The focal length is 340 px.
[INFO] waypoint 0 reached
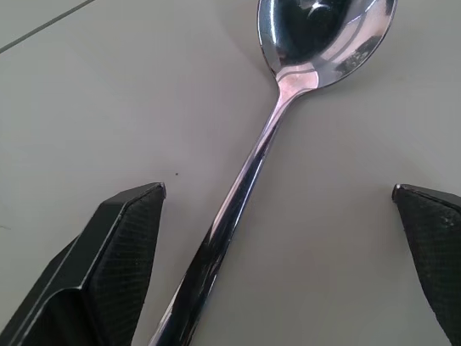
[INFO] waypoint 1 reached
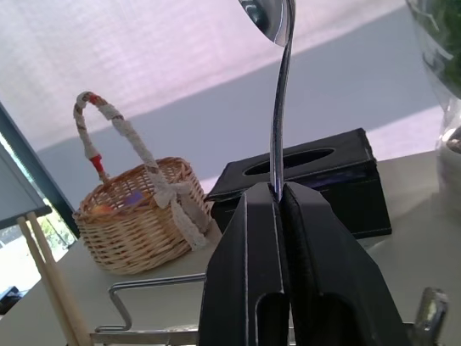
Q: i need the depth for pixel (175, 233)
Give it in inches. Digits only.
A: 18
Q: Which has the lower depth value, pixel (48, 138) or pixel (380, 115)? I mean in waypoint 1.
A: pixel (380, 115)
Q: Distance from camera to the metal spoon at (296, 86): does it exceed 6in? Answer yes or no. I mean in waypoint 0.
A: No
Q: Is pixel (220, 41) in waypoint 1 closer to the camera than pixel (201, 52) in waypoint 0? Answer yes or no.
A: No
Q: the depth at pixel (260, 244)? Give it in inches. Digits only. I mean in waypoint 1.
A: 3
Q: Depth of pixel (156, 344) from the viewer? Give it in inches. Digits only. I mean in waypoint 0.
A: 3
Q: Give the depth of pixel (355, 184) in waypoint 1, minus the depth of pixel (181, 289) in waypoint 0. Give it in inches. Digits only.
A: 11
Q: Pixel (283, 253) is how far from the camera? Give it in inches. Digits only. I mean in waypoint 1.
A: 3
